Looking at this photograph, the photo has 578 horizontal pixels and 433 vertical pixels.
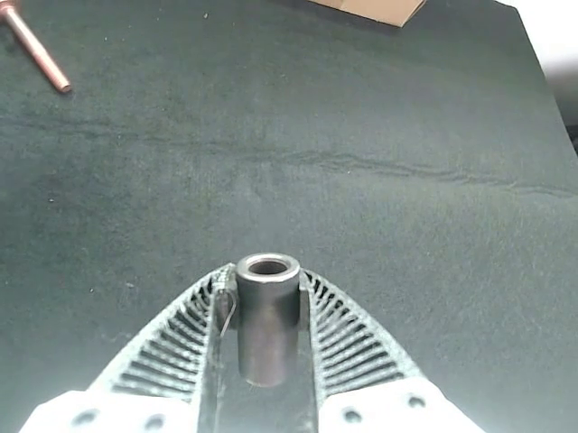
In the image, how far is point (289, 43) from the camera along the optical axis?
40.6 cm

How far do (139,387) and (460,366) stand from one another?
11.96 inches

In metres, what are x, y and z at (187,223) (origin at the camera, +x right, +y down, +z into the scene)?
(-0.070, 0.010, 0.292)

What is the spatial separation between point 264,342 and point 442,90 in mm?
424

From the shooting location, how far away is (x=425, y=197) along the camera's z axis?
38.7cm

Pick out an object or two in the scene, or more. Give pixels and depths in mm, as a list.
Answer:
- steel sleeve [268, 329]: 125 mm

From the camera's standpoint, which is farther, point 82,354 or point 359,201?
point 359,201

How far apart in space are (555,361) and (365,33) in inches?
14.73

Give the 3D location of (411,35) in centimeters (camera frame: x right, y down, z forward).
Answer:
(14.8, -20.6, 48.7)

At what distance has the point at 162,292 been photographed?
265 mm

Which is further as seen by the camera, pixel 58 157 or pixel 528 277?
pixel 528 277

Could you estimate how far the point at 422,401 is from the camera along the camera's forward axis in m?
0.079

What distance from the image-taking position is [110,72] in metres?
0.319

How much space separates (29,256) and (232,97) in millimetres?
196

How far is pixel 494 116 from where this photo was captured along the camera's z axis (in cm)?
48.0

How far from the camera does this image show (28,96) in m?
0.288

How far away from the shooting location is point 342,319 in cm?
10.7

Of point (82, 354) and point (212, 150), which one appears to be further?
point (212, 150)
